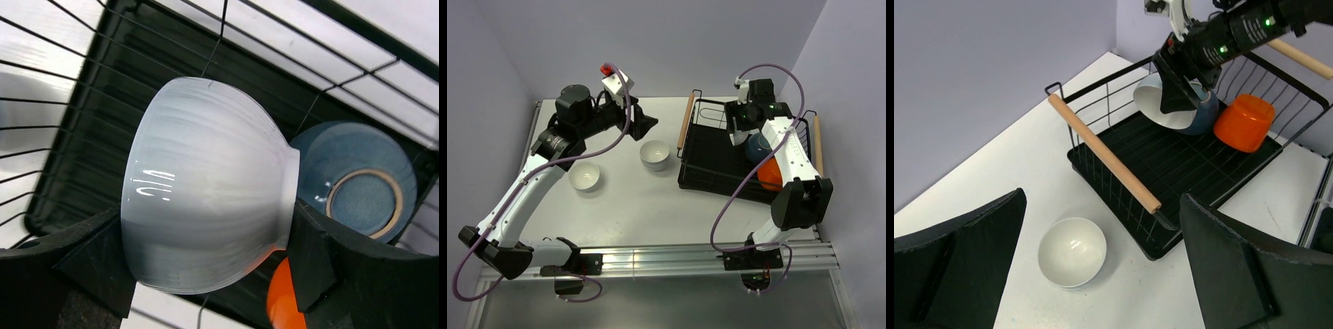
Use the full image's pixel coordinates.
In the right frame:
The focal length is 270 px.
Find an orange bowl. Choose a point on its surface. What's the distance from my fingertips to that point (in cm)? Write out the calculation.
Where the fingertips would meet: at (1102, 198), depth: about 14.9 cm
Orange bowl: at (1245, 122), depth: about 54.4 cm
Ahead = object depth - fingertip depth = 54.4 - 14.9 = 39.5 cm
Right of the fingertips: about 27.7 cm
Down from the fingertips: about -10.7 cm
Straight-line distance = sqrt(ahead^2 + right^2 + down^2) = sqrt(39.5^2 + 27.7^2 + (-10.7)^2) = 49.4 cm
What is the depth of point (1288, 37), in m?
0.579
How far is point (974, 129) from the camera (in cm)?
61.5
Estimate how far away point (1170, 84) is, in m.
0.394
